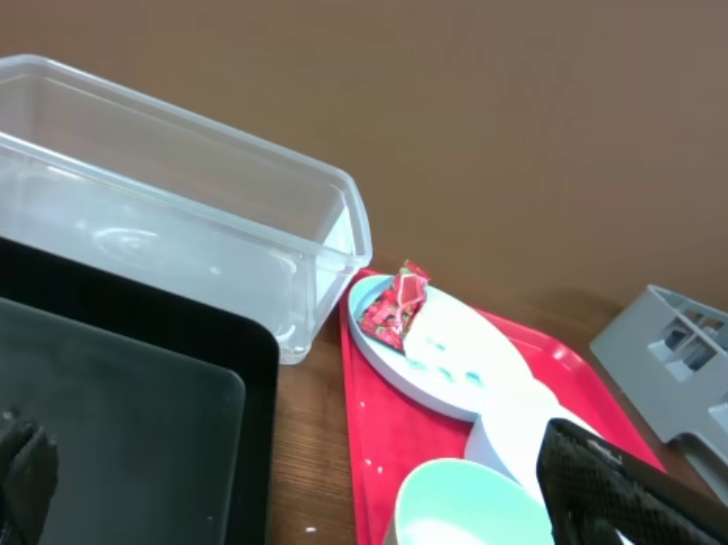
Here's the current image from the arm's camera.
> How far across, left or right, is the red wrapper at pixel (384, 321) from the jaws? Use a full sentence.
To be in line with the red wrapper at pixel (384, 321), the fingertips should slide 7.8 centimeters right.
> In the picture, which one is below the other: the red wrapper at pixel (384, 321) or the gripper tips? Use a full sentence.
The gripper tips appear below the red wrapper at pixel (384, 321) in the picture.
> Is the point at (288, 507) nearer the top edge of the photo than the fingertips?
No.
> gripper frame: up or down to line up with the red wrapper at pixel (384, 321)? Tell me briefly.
You'd move down.
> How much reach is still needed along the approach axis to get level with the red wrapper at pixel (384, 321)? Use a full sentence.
Moving straight along its axis, the tool tip reaches the level of the red wrapper at pixel (384, 321) after 31.8 centimeters.
